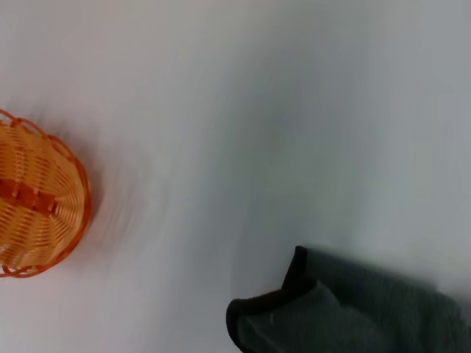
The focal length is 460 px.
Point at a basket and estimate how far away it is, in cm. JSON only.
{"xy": [41, 231], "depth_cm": 31.1}
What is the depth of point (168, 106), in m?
0.321
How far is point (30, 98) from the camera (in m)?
0.335
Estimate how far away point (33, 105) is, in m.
0.334
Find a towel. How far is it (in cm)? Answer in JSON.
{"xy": [334, 305], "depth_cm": 26.3}
